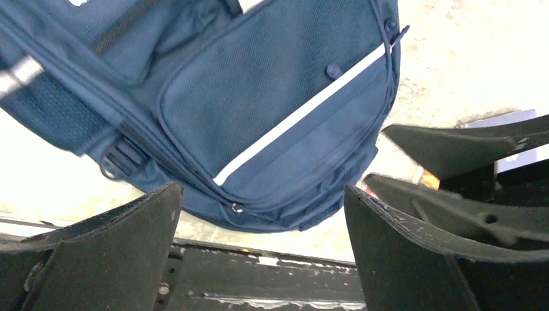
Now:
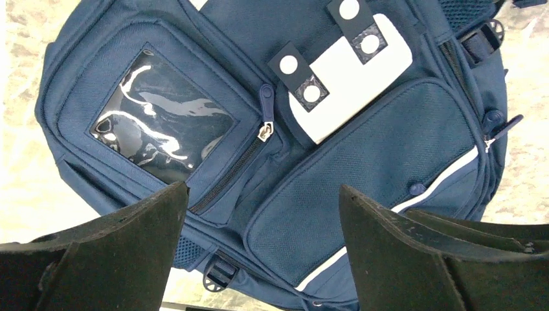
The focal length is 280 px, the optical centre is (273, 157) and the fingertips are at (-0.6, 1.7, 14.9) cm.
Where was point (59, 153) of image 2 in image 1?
out of view
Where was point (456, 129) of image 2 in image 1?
[367, 21]
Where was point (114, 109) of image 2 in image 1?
out of view
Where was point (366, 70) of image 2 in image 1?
out of view
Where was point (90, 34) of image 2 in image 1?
out of view
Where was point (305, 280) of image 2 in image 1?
[225, 171]
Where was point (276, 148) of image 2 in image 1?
[201, 3]
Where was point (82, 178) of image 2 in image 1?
out of view
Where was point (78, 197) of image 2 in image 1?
out of view
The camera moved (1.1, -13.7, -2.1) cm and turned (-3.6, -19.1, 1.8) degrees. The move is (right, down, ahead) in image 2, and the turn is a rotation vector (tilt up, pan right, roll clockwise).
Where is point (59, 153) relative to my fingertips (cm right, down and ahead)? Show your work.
In image 1: out of view, so can't triangulate
Depth by eye: about 24.0 cm
Right of the camera: about -18.6 cm
Down from the camera: about -0.3 cm
Offset = (right, down, depth) - fingertips = (-18.6, -0.3, 24.0) - (-0.6, 1.7, 14.9) = (-18.0, -2.0, 9.1) cm
If I closed now, would that point be between the fingertips? no
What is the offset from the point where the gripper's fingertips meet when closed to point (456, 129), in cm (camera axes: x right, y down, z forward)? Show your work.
In image 1: (367, 21)
Lens distortion: small
With the camera's turn undone = (367, 21) rotated by (3.6, 19.1, -1.8) degrees = (490, -37)
Disparity in y = -37 - 129 = -166 px
Pixels from centre = -37 - 157 = -194 px
Depth = (focal length * move down - pixels from centre * move ahead) / disparity = (280 * (-13.7) - (-194) * (-2.1)) / (-166) = (-3836 - 407.4) / (-166) = -4243.4 / (-166) = 25.6 cm
Right of the camera: about 16.9 cm
Down from the camera: about -2.6 cm
Offset = (right, down, depth) - fingertips = (16.9, -2.6, 25.6) - (-0.6, 1.7, 14.9) = (17.5, -4.3, 10.7) cm
If I closed now, would that point be between the fingertips? no
